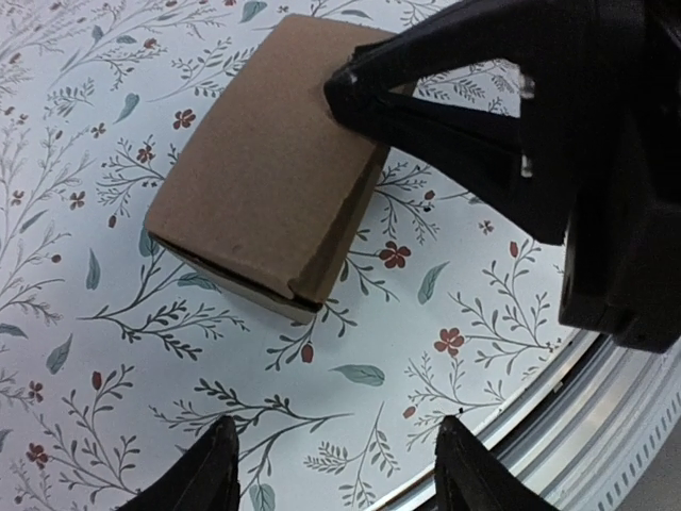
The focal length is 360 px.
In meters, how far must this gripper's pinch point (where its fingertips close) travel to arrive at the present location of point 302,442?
0.111

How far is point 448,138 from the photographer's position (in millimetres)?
95

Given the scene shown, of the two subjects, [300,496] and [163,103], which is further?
[163,103]

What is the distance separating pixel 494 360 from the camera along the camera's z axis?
0.689 ft

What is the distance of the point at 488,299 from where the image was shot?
0.219m

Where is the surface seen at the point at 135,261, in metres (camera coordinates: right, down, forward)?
(-0.124, 0.007, 0.199)

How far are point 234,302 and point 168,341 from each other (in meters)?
0.046

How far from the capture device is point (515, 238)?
0.760 feet

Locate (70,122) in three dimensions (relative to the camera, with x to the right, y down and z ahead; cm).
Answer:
(-20.4, -9.8, 21.4)

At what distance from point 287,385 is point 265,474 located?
0.056 meters

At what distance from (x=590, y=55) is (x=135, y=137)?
0.255 meters

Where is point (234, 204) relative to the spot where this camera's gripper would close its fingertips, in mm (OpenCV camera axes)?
(-30, -66, 9)

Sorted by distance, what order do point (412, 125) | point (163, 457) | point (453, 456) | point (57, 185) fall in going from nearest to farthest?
point (453, 456), point (412, 125), point (163, 457), point (57, 185)

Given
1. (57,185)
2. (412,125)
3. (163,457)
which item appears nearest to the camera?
(412,125)

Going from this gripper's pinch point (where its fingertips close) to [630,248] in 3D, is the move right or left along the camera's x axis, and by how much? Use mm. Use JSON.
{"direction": "right", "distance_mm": 50}

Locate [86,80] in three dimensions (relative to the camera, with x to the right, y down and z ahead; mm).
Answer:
(-204, -139, 224)

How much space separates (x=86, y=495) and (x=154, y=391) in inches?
3.82

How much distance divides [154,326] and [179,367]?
0.093 ft

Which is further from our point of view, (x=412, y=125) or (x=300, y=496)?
(x=300, y=496)

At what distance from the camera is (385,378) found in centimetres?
20.0

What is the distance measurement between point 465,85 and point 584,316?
24.9cm

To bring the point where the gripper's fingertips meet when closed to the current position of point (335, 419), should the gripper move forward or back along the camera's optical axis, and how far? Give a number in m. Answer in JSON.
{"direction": "forward", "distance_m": 0.099}

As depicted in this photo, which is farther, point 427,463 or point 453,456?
point 427,463

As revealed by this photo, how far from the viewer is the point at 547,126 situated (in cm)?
6.3

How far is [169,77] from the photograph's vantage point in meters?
0.232

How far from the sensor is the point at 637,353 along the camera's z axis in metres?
0.223

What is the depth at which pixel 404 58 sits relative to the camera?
77mm
